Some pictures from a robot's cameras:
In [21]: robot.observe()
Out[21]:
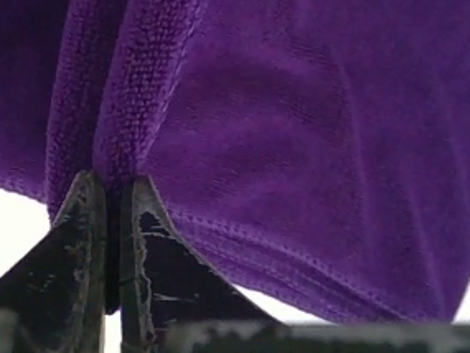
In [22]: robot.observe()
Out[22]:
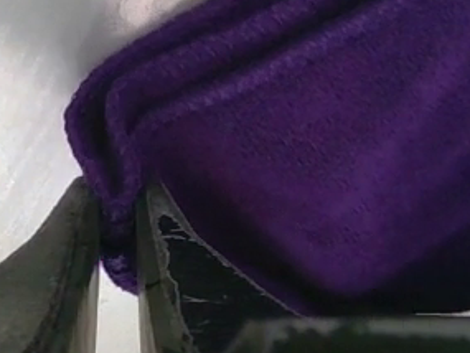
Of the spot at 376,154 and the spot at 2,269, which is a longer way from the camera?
The spot at 376,154.
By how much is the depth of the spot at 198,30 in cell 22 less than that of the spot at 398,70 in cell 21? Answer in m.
0.133 m.
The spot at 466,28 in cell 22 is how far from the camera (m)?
Around 0.158 m.
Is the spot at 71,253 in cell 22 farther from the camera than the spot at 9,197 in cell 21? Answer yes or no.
No.
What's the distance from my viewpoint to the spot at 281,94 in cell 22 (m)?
Around 0.158 m.
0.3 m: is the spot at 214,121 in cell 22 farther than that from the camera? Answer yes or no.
No.
